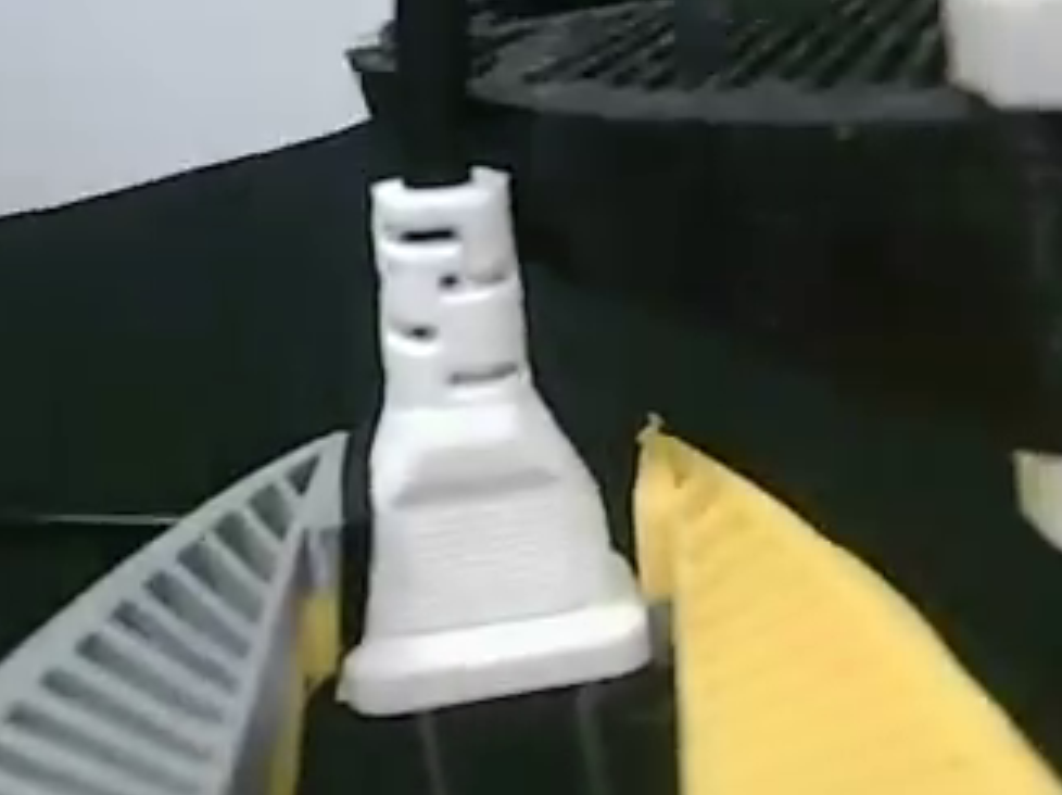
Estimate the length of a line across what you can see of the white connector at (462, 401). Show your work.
Actual span ~ 4.0 cm
Edges: (436, 188), (499, 695)
Span in the image = sqrt((499 - 436)**2 + (695 - 188)**2) = 511 px
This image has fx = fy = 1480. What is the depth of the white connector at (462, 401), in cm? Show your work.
Depth = focal length * actual span / span in the image = 1480 * 4.0 / 511 = 11.6 cm
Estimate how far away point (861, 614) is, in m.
0.102
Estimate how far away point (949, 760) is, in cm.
8.6
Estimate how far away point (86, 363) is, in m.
0.438
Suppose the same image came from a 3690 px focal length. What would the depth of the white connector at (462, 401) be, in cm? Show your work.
Depth = focal length * actual span / span in the image = 3690 * 4.0 / 511 = 28.9 cm
